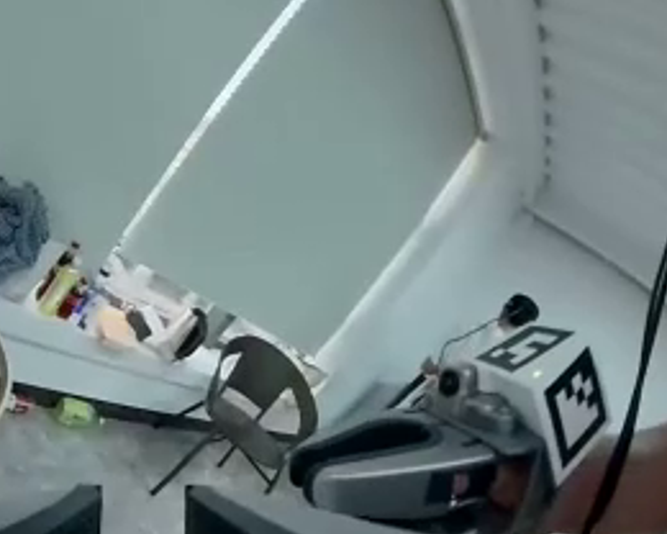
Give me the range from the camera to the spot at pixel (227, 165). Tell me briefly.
Relative to the camera, the spot at pixel (227, 165) sits at a depth of 144.5 centimeters.
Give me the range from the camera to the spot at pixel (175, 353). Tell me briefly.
Relative to the camera, the spot at pixel (175, 353) sits at a depth of 142.3 centimeters.
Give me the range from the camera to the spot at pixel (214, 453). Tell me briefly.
Relative to the camera, the spot at pixel (214, 453) sits at a depth of 186.2 centimeters.
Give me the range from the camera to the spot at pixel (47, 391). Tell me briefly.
Relative to the camera, the spot at pixel (47, 391) sits at a depth of 109.0 centimeters.
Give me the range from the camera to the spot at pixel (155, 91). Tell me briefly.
Relative to the camera, the spot at pixel (155, 91) sits at a depth of 110.3 centimeters.
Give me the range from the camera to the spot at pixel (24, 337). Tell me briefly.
Relative to the camera, the spot at pixel (24, 337) sits at a depth of 93.8 centimeters.
